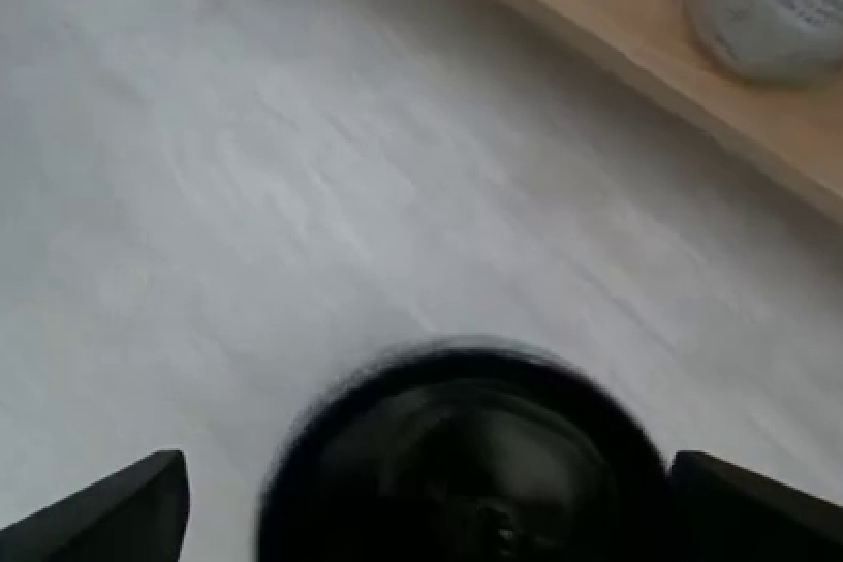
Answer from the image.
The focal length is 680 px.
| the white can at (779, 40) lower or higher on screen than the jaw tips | Higher |
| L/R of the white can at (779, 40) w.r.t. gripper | Right |
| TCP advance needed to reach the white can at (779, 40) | 10.9 cm |
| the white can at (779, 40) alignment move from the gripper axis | Right 10.2 cm, up 7.6 cm |
